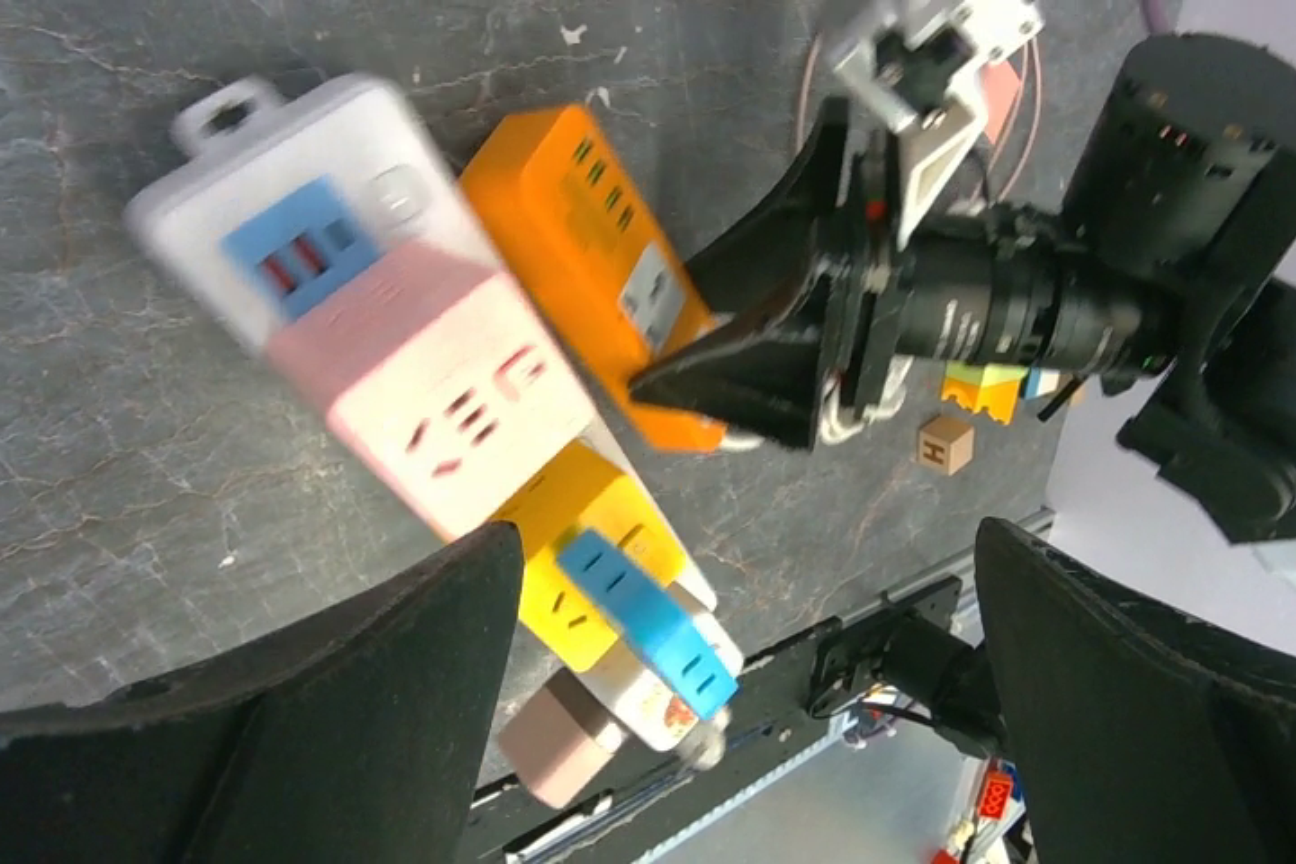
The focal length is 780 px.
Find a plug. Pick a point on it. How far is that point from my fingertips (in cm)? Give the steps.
Where the fingertips would meet: at (745, 532), depth ≈ 14.9 cm
Plug: at (650, 620), depth ≈ 24.5 cm
Forward = object depth - fingertip depth = 24.5 - 14.9 = 9.6 cm
Right of the fingertips ≈ -3.1 cm
Down from the fingertips ≈ 4.0 cm
Straight-line distance = sqrt(forward^2 + right^2 + down^2) = sqrt(9.6^2 + (-3.1)^2 + 4.0^2) = 10.9 cm
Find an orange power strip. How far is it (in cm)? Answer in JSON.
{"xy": [549, 189], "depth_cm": 26.6}
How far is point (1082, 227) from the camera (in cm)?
26.5
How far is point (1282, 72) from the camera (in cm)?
22.4
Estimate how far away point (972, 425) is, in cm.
64.5
